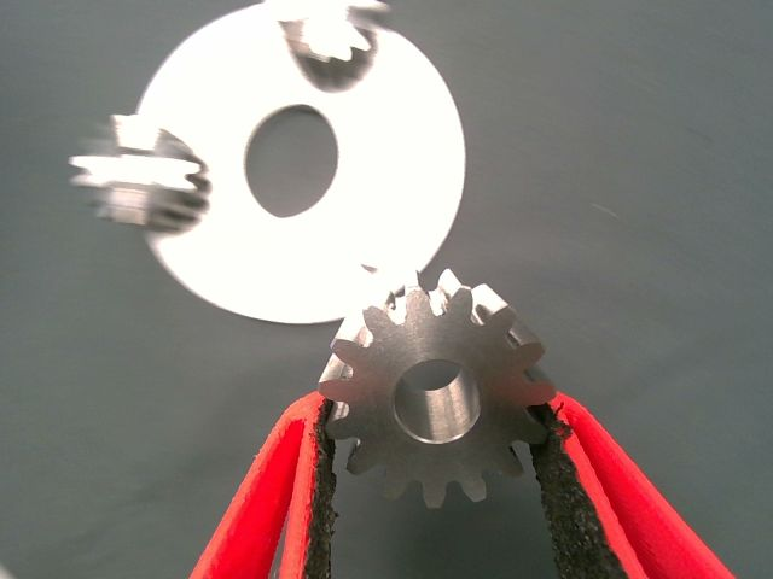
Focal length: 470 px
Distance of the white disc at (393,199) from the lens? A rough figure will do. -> about 19 cm
